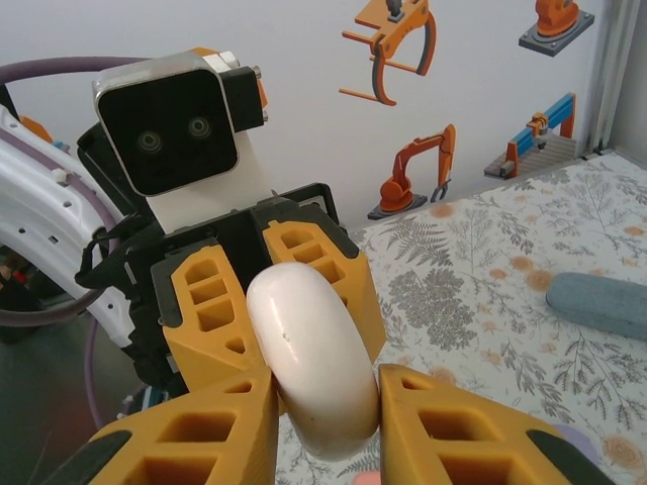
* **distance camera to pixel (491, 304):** 20.8 inches.
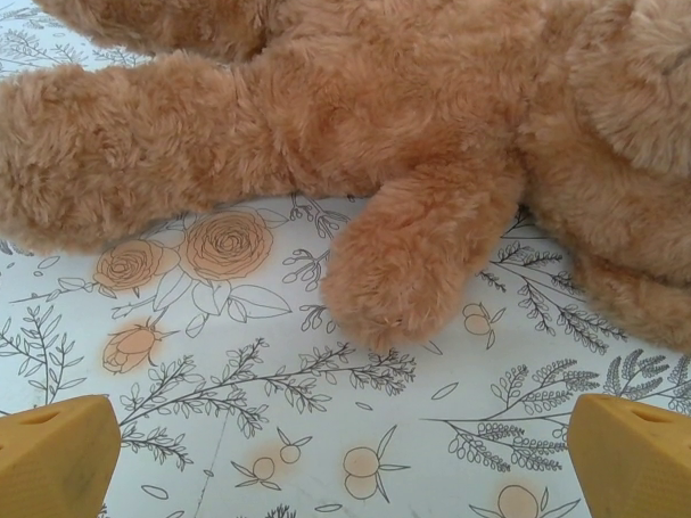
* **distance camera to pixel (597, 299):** 6.7 inches.
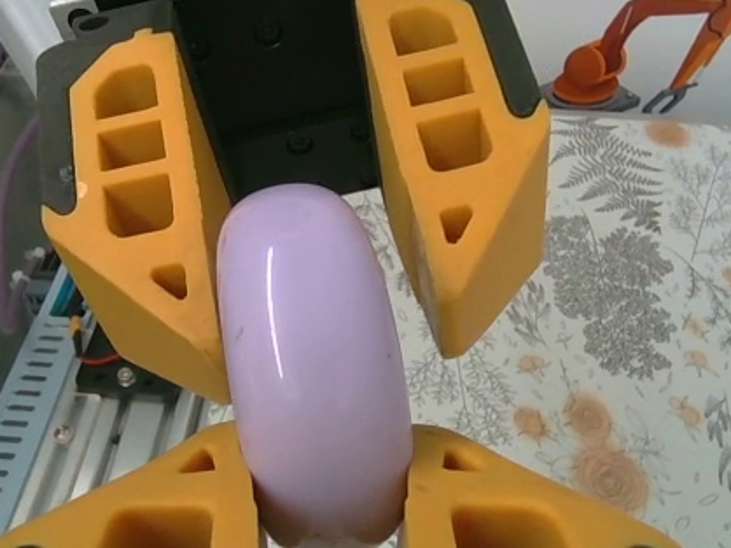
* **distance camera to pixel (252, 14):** 5.6 inches.
